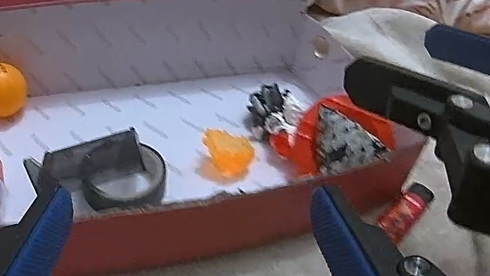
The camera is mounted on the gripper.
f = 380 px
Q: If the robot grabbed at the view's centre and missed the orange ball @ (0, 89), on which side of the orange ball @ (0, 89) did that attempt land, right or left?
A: Right
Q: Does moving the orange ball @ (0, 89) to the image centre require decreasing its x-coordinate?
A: No
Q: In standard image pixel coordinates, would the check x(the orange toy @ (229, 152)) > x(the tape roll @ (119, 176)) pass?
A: Yes
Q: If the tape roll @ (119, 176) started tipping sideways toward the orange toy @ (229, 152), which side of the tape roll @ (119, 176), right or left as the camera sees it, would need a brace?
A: Right
